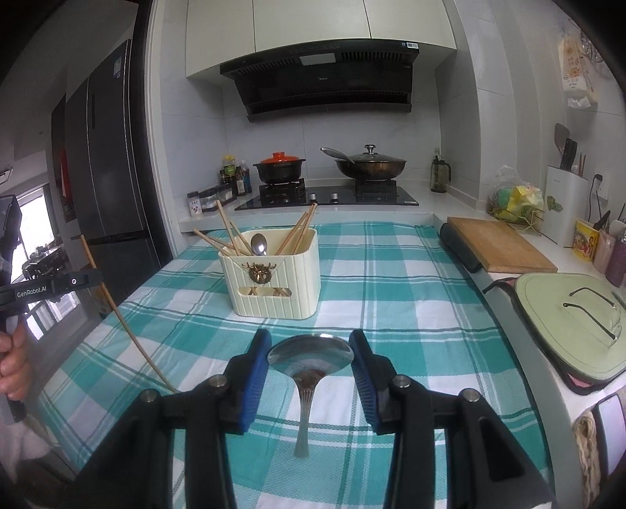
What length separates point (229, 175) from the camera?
122.4cm

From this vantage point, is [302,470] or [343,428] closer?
[302,470]

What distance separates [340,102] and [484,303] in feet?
3.700

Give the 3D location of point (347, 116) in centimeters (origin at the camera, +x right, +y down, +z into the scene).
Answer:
(21.1, -83.4, 110.1)

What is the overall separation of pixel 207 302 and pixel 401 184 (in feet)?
3.853

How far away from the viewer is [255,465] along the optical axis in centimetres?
19.3

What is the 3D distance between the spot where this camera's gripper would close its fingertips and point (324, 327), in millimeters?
268

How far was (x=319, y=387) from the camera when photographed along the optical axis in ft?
0.947

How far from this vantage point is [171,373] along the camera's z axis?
311 mm

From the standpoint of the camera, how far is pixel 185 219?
37.87 inches

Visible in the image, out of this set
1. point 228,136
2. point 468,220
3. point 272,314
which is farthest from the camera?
point 228,136

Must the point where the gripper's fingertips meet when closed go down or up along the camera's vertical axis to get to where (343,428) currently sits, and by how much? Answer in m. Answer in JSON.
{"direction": "down", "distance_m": 0.144}

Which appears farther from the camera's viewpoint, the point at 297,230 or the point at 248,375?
the point at 297,230

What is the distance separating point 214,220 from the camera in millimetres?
906

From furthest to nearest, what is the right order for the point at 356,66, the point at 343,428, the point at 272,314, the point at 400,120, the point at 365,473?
1. the point at 400,120
2. the point at 356,66
3. the point at 272,314
4. the point at 343,428
5. the point at 365,473

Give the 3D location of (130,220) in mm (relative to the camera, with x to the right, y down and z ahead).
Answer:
(-874, -247, 920)

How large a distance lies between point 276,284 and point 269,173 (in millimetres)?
792

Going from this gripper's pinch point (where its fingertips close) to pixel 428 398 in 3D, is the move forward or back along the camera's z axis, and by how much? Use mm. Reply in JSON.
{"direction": "back", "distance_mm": 63}

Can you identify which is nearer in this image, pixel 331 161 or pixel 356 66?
pixel 356 66

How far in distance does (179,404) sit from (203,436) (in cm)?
2.2

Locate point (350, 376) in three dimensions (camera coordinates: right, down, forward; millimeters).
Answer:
(56, 142, 299)

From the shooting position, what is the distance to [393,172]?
0.898 meters

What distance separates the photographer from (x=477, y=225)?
1.788 feet

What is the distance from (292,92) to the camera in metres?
0.959

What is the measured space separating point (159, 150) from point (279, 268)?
832 mm

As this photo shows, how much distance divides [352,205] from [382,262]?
1.168ft

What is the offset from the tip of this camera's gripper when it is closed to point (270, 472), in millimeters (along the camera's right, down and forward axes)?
(-42, 176, 56)
